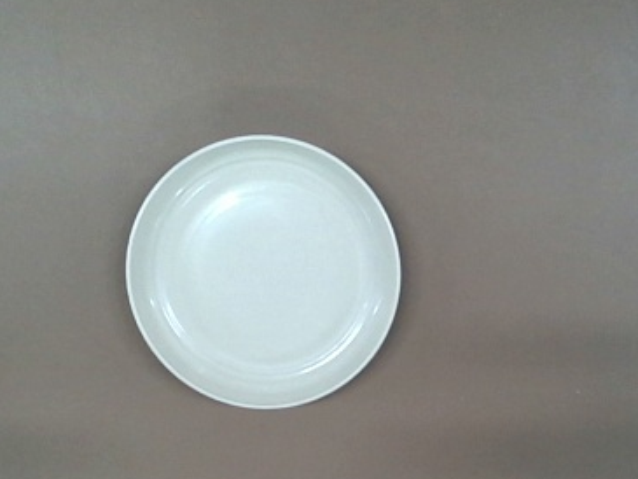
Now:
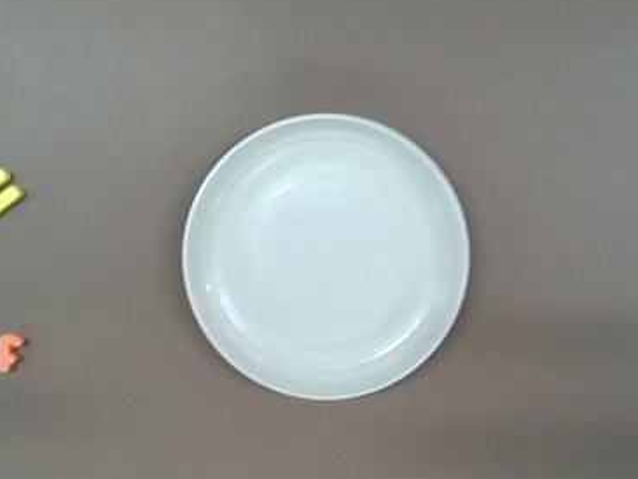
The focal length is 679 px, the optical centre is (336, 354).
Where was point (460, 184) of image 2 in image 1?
[390, 196]
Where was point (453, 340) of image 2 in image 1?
[393, 346]
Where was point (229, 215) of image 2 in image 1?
[170, 237]
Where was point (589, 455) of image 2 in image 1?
[533, 451]
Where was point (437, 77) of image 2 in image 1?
[361, 97]
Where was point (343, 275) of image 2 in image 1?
[283, 288]
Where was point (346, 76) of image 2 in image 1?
[275, 99]
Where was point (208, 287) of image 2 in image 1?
[153, 306]
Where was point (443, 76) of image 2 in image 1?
[366, 95]
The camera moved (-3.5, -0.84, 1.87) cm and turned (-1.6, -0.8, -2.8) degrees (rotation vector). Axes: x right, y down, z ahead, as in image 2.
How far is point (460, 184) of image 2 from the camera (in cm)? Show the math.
Match in image 1: (390, 196)
Lens distortion: small
Without the rotation = (390, 196) rotated by (1.6, 0.8, 2.8) degrees = (408, 179)
Disparity in x = 408 - 460 = -52 px
Pixels from centre = 408 - 336 = 72 px
Depth = (focal length × move right - pixels from centre × move ahead) / disparity = (679 × (-3.5) - 72 × 1.87) / (-52) = (-2376.5 - 134.64) / (-52) = -2511.14 / (-52) = 48.3 cm
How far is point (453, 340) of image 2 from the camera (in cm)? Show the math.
Match in image 1: (393, 346)
Lens distortion: small
Without the rotation = (393, 346) rotated by (1.6, 0.8, 2.8) degrees = (403, 330)
Disparity in x = 403 - 453 = -50 px
Pixels from centre = 403 - 336 = 67 px
Depth = (focal length × move right - pixels from centre × move ahead) / disparity = (679 × (-3.5) - 67 × 1.87) / (-50) = (-2376.5 - 125.29) / (-50) = -2501.79 / (-50) = 50.0 cm
